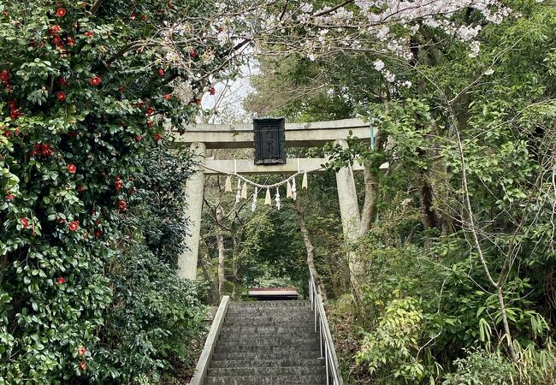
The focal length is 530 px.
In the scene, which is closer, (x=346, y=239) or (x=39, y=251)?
(x=39, y=251)

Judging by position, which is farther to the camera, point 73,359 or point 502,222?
point 502,222

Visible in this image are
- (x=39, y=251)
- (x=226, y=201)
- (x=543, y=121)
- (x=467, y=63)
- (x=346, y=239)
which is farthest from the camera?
(x=226, y=201)

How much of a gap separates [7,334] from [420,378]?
3.35 meters

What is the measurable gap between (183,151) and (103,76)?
3.17 meters

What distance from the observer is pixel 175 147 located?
7055 mm

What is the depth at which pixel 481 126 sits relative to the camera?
5.14 m

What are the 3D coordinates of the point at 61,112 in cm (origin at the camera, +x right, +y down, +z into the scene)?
(-152, -56, 374)

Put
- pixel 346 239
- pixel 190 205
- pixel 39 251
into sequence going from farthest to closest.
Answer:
pixel 190 205
pixel 346 239
pixel 39 251

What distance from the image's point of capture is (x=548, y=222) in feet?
14.9

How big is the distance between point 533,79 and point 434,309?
7.99ft

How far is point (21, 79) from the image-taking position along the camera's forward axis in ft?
12.4

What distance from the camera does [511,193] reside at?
15.1ft

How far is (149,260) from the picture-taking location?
5.59m

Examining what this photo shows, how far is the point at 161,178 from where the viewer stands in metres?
6.68

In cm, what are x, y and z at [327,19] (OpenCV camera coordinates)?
(48, -170, 521)

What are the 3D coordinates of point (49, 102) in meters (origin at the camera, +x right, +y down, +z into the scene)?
(-1.67, -0.66, 3.89)

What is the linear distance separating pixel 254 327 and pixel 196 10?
5290 millimetres

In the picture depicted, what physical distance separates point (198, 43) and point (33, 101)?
1408 millimetres

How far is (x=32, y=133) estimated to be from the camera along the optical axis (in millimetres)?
3627

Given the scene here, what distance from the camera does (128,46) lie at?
3971 millimetres

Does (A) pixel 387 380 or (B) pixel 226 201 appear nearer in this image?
(A) pixel 387 380

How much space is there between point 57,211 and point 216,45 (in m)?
1.95
